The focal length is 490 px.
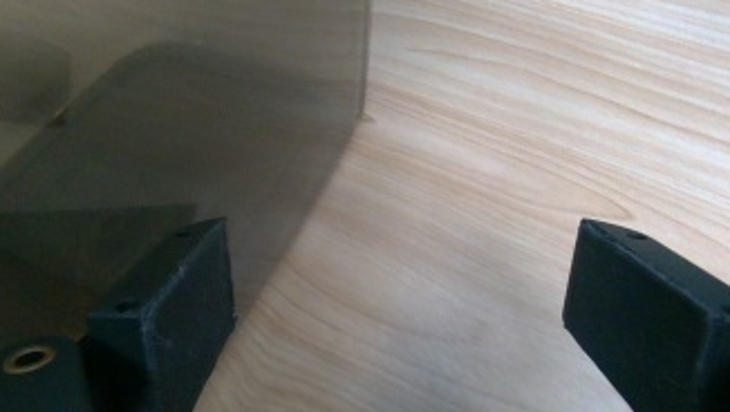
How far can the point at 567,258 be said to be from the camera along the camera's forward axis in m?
0.155

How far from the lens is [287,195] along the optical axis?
0.174m

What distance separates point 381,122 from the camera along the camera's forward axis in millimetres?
194

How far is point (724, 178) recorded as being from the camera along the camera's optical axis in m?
0.171

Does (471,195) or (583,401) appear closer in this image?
(583,401)

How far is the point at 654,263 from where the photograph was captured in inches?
3.17

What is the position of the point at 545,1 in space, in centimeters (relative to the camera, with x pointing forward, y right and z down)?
(23.6, 8.5, -9.6)

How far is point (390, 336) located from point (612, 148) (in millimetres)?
109

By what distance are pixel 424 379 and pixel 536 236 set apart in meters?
0.061

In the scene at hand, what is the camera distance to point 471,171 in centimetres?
17.8

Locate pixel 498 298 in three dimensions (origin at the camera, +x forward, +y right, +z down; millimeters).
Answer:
(148, 40, 28)

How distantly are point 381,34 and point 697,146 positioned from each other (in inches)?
5.30

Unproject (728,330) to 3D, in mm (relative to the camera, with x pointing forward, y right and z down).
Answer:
(66, 49, 17)

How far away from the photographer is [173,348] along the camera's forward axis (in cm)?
7.1

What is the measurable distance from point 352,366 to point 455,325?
3.3 centimetres

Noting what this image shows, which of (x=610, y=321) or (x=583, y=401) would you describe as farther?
(x=583, y=401)

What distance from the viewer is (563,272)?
15.2cm

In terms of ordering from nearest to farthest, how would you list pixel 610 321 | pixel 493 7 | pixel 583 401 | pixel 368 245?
pixel 610 321
pixel 583 401
pixel 368 245
pixel 493 7

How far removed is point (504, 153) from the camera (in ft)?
0.596

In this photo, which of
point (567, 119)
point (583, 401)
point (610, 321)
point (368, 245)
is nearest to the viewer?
point (610, 321)

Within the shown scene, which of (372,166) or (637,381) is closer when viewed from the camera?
(637,381)

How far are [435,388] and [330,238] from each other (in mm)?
59

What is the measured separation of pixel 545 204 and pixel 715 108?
84mm
